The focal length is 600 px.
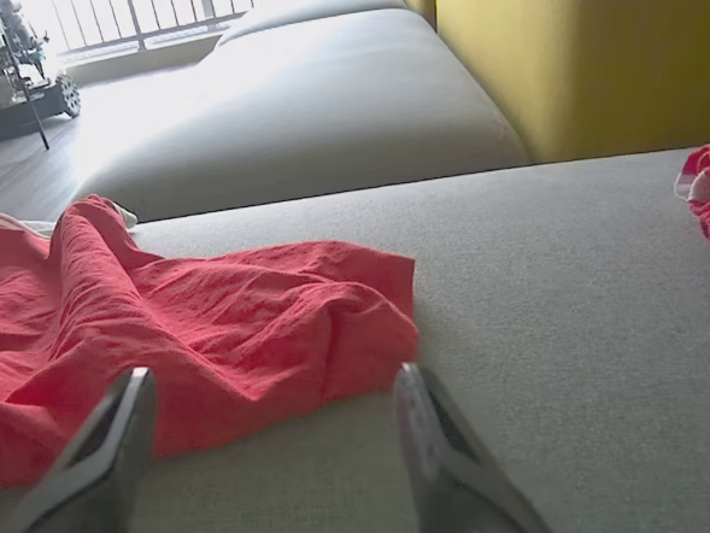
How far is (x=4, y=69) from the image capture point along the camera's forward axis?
8.144 feet

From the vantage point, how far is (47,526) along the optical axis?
70 mm

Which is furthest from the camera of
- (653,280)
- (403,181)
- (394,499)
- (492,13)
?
(492,13)

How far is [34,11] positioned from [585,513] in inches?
150.38

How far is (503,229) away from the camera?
0.38 m

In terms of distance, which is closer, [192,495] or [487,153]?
[192,495]

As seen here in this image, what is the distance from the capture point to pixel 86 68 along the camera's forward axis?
3195 mm

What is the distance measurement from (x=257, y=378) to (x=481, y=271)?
14.9 cm

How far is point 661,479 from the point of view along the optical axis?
0.22 metres

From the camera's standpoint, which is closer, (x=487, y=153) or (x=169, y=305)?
(x=169, y=305)

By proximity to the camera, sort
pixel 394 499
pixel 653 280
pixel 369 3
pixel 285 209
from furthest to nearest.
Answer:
pixel 369 3
pixel 285 209
pixel 653 280
pixel 394 499

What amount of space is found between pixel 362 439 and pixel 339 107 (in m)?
0.58

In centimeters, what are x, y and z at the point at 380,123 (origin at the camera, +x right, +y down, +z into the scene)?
(2.8, -16.3, 70.1)

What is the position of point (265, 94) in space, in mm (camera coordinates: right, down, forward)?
(-131, -254, 883)

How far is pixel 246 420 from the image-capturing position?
9.38 inches

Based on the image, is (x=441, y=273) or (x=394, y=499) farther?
(x=441, y=273)

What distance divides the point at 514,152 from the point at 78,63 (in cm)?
323.7

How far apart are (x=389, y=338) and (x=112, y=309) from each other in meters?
0.12

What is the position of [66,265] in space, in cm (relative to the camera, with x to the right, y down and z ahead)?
(-15.9, 0.0, 31.3)

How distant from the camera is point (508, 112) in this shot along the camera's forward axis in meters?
0.78

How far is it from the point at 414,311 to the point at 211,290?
0.11m

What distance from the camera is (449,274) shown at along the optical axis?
1.120 feet

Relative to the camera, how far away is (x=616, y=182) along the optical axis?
0.43 m
